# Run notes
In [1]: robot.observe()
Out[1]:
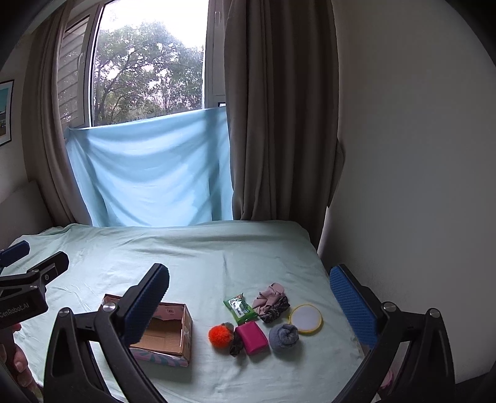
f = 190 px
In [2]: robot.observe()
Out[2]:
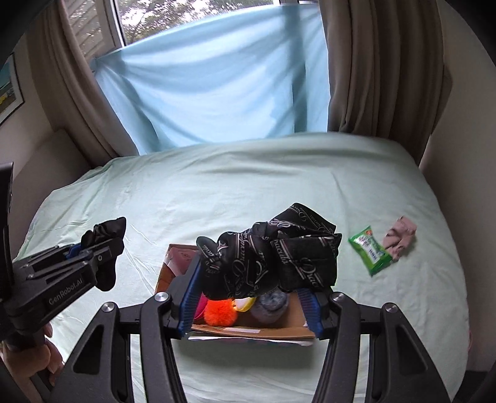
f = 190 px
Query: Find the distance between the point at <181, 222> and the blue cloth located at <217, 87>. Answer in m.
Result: 0.641 m.
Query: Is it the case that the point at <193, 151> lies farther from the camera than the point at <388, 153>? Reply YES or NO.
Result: YES.
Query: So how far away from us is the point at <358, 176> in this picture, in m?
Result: 0.524 m.
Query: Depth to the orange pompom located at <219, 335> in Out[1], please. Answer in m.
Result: 0.427 m.
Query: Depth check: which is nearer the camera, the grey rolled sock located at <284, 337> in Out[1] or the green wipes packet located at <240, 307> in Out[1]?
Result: The grey rolled sock.
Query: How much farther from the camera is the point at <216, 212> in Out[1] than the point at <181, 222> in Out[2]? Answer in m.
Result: 0.648 m.
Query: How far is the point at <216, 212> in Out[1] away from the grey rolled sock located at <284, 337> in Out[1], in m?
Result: 0.890 m.
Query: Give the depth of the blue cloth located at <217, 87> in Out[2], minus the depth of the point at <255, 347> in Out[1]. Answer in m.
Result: 0.341 m.
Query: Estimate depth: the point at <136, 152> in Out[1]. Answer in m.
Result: 0.931 m.
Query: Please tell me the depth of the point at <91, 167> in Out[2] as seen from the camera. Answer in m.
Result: 0.913 m.
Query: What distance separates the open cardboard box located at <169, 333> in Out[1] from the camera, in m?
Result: 0.451 m.
